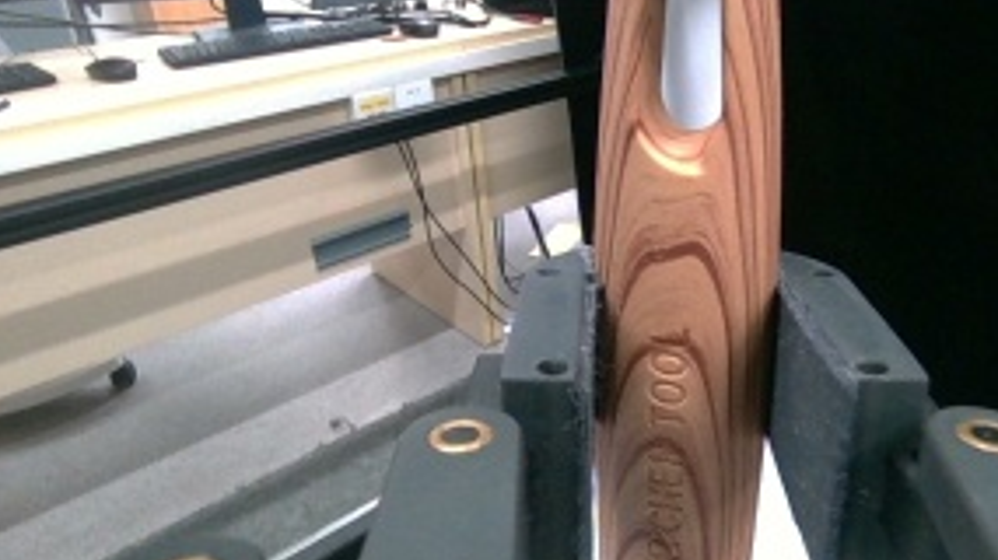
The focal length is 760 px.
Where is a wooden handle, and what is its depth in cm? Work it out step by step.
Location: (688, 183)
Endpoints: (604, 283), (775, 283)
Apparent span = 775 - 604 = 171 px
Physical span ≈ 2.2 cm
Distance = focal length · physical span / apparent span = 760 · 2.2 / 171 = 9.8 cm
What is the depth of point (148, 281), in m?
1.283
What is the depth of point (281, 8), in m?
1.681
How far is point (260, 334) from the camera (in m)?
1.905
